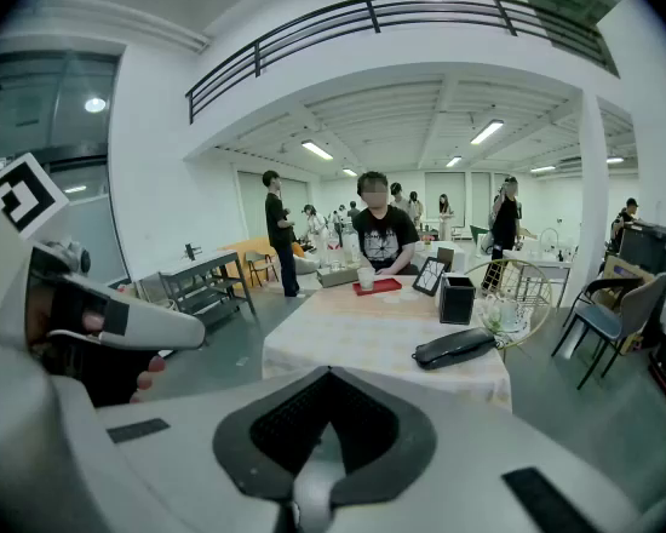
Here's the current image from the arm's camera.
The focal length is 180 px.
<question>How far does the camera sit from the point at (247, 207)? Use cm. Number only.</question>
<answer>362.1</answer>
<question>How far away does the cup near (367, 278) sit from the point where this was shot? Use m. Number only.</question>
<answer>0.722</answer>
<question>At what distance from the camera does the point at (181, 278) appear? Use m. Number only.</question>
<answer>1.270</answer>
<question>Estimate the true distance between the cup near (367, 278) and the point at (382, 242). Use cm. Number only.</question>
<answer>60.5</answer>
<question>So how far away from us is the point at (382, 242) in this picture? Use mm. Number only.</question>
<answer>1251</answer>
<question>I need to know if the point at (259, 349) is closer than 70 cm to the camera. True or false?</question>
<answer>False</answer>
